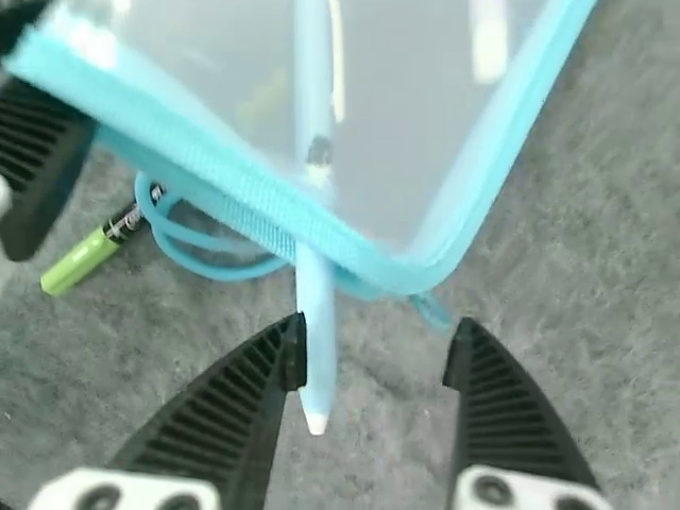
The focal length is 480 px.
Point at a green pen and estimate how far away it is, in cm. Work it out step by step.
Pixel: (102, 243)
Opposite edges: (45, 290), (141, 211)
Apparent size = √((141 - 45)² + (290 - 211)²) = 124 px
Physical size ≈ 5.7 cm
Distance from the camera = focal length × physical size / apparent size = 480 × 5.7 / 124 = 22.1 cm
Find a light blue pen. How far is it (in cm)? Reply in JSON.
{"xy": [308, 39], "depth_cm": 19.3}
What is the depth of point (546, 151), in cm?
21.3
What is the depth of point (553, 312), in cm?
23.2
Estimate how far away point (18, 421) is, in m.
0.245
